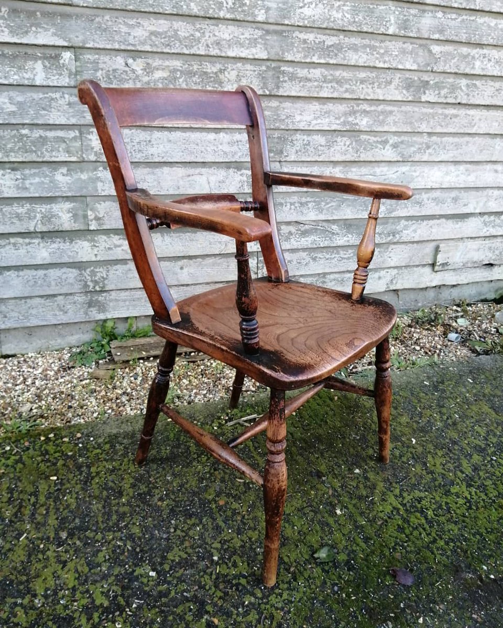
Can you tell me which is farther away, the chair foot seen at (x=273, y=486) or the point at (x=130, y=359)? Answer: point at (x=130, y=359)
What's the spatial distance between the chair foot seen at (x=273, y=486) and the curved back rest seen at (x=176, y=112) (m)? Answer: 0.78
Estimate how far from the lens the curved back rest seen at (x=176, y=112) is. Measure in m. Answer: 1.43
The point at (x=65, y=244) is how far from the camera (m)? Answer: 2.02
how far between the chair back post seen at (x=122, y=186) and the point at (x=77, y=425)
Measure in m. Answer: 0.77
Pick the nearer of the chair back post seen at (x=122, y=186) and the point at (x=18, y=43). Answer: chair back post seen at (x=122, y=186)
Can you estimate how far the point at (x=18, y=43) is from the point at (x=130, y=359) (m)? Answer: 0.94
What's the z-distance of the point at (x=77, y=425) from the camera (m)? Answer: 1.82
